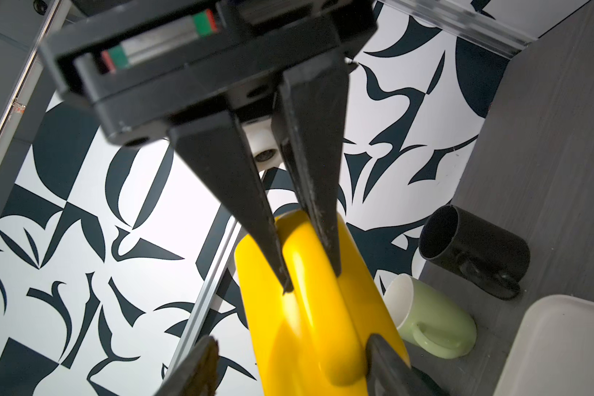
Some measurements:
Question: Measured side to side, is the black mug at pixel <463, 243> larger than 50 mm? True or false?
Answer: true

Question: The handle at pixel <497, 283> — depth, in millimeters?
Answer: Its depth is about 275 mm.

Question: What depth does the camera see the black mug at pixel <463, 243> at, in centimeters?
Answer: The depth is 30.6 cm.

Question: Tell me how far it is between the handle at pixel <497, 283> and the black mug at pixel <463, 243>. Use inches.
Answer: Estimated: 2.0 in.

